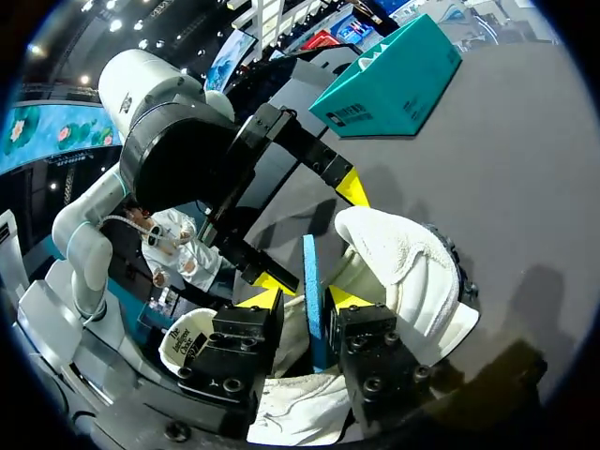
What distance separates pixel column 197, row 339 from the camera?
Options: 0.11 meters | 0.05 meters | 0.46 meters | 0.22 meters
0.11 meters

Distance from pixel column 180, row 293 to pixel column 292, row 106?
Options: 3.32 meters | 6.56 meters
3.32 meters

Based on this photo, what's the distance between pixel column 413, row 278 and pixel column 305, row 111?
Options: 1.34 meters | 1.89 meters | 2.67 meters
2.67 meters

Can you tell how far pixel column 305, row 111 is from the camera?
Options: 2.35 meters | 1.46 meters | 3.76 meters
2.35 meters

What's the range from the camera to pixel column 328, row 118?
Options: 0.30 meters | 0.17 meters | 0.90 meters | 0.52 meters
0.52 meters

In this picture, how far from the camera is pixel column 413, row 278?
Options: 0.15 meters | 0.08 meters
0.08 meters

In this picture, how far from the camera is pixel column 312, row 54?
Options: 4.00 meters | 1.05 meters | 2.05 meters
2.05 meters

